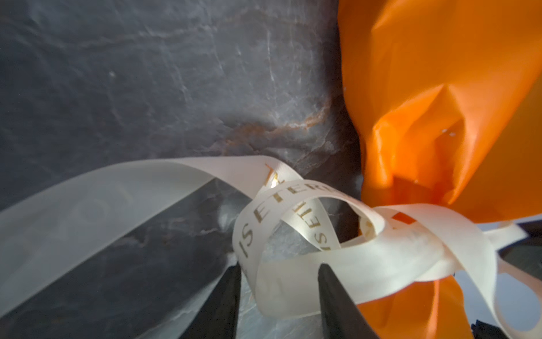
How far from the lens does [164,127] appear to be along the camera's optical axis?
78 mm

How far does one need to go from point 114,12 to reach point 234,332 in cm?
12.2

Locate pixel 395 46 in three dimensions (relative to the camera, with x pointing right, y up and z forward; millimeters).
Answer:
(54, 50, 83)

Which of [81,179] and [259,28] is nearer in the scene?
[81,179]

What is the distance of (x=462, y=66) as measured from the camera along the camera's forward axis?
75 mm

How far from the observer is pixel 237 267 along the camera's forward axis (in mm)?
92

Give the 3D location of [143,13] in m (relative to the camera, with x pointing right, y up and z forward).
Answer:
(-0.045, 0.051, 0.068)

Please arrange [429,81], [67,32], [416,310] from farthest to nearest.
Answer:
[416,310], [429,81], [67,32]

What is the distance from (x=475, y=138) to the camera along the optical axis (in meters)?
0.087

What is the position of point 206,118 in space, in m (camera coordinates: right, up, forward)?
(-0.028, 0.021, 0.086)

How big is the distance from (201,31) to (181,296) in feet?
0.359

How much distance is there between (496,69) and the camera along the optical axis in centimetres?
7.3

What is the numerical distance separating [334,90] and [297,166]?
0.057 m

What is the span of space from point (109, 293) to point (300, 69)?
13.2cm

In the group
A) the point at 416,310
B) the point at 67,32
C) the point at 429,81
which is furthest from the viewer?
the point at 416,310

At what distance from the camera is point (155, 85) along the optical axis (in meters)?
0.073

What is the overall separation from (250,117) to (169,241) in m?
0.065

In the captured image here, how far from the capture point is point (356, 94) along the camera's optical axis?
0.333ft

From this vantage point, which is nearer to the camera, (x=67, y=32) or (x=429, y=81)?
(x=67, y=32)

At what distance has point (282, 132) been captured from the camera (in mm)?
112

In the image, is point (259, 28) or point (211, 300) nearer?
point (211, 300)

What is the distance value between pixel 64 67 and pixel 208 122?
0.148ft

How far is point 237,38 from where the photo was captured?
0.290ft
